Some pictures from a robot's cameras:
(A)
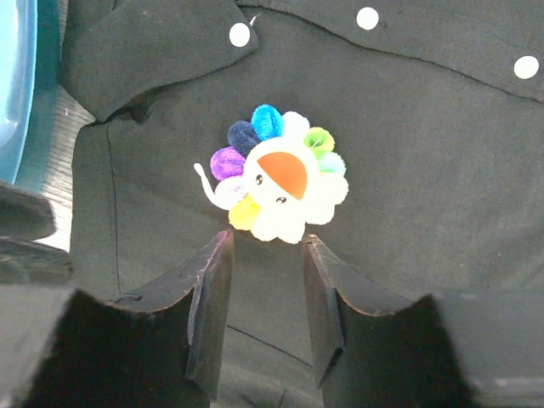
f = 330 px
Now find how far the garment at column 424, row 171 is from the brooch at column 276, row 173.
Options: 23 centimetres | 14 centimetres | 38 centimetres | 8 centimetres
8 centimetres
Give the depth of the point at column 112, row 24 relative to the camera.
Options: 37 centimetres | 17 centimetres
17 centimetres
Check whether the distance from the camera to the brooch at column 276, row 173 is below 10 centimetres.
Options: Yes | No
No
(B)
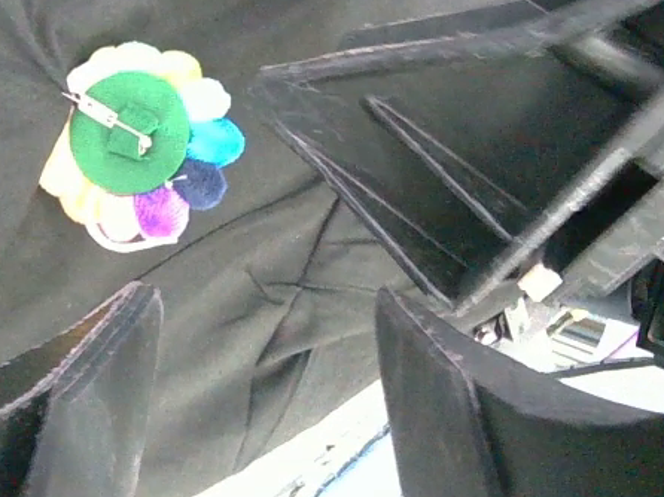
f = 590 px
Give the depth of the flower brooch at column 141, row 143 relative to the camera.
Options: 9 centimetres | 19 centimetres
19 centimetres
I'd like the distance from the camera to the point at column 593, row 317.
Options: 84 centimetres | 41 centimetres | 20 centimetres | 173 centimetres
41 centimetres
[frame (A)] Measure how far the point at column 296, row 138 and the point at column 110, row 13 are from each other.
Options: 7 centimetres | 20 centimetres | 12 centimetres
12 centimetres
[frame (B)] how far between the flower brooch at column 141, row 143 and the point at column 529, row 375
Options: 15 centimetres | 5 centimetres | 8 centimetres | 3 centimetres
15 centimetres
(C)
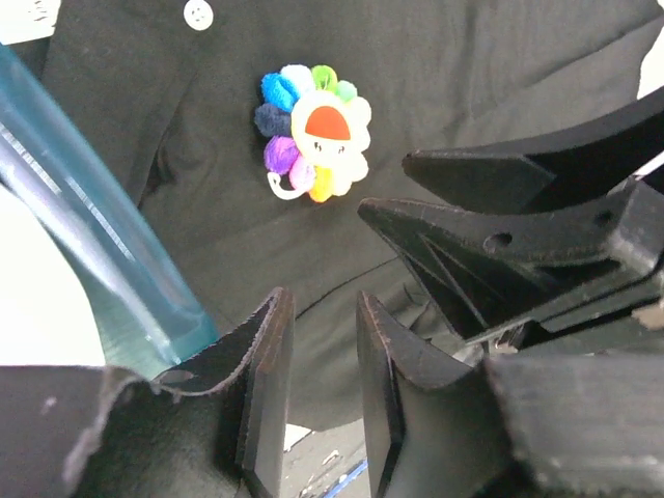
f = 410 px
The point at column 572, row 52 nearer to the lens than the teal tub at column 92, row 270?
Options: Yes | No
No
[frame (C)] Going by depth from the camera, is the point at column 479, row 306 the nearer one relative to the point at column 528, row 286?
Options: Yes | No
No
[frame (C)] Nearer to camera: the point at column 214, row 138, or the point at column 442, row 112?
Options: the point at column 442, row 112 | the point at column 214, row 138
the point at column 214, row 138
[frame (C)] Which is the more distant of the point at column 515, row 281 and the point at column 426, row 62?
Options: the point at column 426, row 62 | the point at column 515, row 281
the point at column 426, row 62
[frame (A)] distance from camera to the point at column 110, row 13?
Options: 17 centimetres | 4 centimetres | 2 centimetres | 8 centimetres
17 centimetres
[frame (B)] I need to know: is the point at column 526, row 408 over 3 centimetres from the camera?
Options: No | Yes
Yes
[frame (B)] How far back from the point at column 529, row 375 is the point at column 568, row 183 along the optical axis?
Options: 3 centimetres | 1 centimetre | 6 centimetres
3 centimetres
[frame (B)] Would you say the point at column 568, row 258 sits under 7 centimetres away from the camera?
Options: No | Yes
No
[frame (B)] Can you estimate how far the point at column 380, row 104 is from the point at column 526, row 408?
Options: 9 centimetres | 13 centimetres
9 centimetres
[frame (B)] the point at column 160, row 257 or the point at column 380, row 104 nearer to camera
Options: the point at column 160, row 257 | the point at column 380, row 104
the point at column 380, row 104
